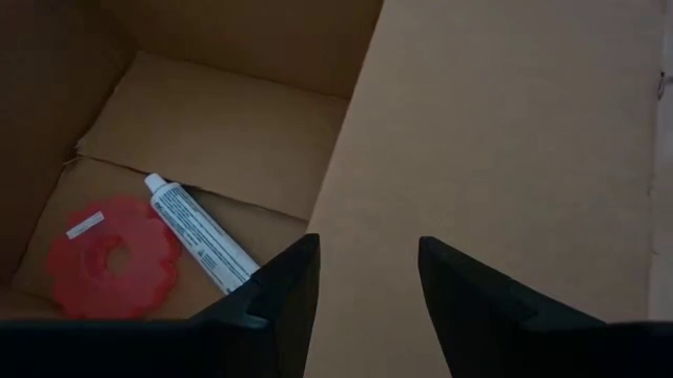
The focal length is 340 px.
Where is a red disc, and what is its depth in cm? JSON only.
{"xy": [113, 255], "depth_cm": 32.4}
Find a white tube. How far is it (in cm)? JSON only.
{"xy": [199, 233], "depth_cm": 31.8}
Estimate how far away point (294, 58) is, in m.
0.338
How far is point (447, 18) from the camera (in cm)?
21.4
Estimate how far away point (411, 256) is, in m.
0.176
